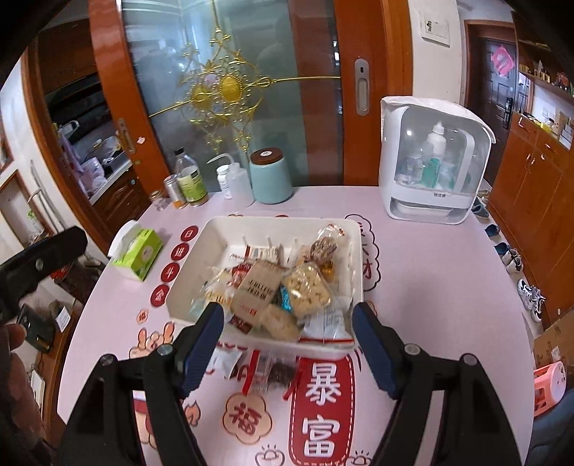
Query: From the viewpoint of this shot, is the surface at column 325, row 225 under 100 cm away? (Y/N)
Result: Y
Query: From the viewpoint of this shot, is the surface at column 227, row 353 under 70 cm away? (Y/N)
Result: Y
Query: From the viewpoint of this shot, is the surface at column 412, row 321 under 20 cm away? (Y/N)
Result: N
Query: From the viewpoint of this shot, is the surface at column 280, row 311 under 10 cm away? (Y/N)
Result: N
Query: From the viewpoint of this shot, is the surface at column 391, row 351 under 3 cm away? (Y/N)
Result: N
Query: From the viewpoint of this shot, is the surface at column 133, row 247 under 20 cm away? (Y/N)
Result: N
